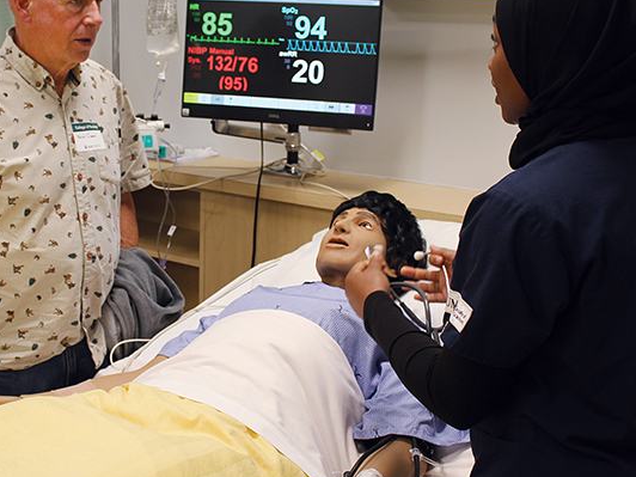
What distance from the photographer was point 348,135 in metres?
2.90

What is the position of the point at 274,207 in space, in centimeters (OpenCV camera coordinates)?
(-15, -10, 264)

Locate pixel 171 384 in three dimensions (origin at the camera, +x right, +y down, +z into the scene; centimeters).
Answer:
(-28, 28, 152)

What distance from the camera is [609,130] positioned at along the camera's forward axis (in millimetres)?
1019

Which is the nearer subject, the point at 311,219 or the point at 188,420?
the point at 188,420

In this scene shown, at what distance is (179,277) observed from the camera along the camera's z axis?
316cm

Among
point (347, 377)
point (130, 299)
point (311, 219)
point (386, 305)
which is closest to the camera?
point (386, 305)

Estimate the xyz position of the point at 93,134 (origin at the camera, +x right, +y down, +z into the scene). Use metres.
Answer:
(-0.56, -0.26, 1.92)

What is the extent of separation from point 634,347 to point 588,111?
0.97 feet

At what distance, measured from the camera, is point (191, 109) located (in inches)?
107

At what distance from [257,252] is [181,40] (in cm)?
107

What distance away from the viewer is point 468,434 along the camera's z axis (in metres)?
1.66

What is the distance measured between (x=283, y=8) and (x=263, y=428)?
159cm

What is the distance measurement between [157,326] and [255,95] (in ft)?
2.99

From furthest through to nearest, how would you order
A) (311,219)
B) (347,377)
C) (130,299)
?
(311,219) → (130,299) → (347,377)

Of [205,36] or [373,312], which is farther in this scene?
[205,36]

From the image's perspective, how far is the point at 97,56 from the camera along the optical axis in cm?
353

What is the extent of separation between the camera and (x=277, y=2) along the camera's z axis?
8.43ft

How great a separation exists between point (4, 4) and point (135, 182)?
93 cm

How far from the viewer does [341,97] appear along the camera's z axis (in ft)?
8.44

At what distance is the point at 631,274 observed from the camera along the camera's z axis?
3.23ft

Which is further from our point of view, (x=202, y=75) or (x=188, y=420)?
(x=202, y=75)

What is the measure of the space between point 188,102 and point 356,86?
0.60 m
